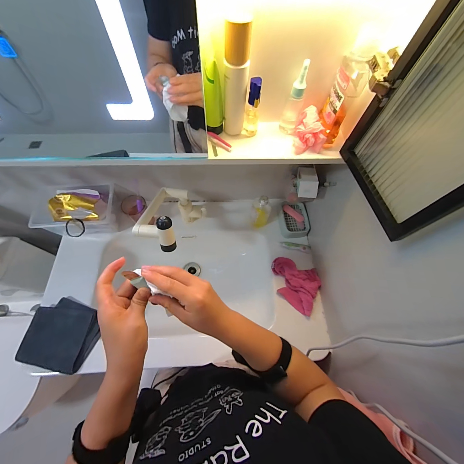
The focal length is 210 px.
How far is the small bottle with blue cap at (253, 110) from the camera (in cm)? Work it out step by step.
Endpoints: (255, 76), (249, 137)
Real size ≈ 11.3 cm
Apparent size = √((255 − 249)² + (137 − 76)²) = 61 px
Depth = focal length × real size / apparent size = 210 × 11.3 / 61 = 38.9 cm
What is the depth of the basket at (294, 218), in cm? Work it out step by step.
Endpoints: (295, 202), (295, 238)
Real size ≈ 12.1 cm
Apparent size = 238 − 202 = 36 px
Depth = focal length × real size / apparent size = 210 × 12.1 / 36 = 70.6 cm
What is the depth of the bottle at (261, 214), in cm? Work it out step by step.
Endpoints: (262, 195), (261, 227)
Real size ≈ 9.8 cm
Apparent size = √((262 − 261)² + (227 − 195)²) = 32 px
Depth = focal length × real size / apparent size = 210 × 9.8 / 32 = 64.3 cm
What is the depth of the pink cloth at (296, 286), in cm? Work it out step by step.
Endpoints: (271, 267), (320, 287)
Real size ≈ 16.0 cm
Apparent size = √((320 − 271)² + (287 − 267)²) = 53 px
Depth = focal length × real size / apparent size = 210 × 16.0 / 53 = 63.4 cm
